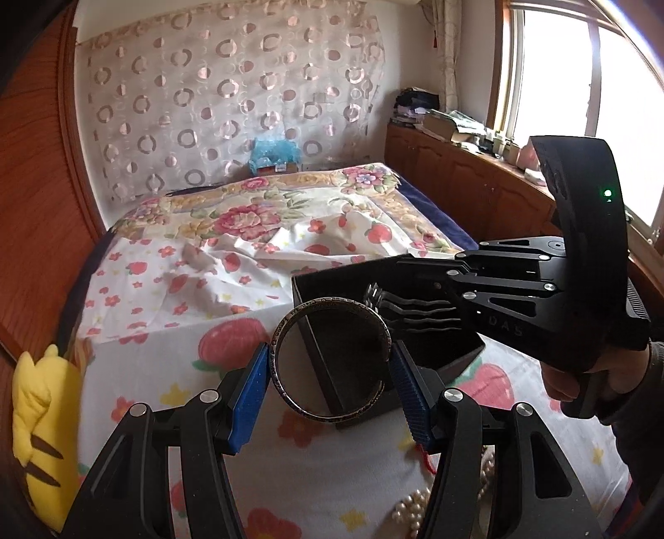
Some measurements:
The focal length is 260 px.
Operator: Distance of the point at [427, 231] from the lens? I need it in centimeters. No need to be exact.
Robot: about 93 cm
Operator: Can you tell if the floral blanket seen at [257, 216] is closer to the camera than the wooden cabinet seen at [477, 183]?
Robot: yep
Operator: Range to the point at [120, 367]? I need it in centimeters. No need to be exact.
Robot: about 19 cm
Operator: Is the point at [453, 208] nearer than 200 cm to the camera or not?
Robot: yep
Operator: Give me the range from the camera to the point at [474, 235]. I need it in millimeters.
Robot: about 1407 mm
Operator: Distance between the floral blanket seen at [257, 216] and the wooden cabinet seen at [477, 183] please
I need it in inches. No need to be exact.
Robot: about 49 in
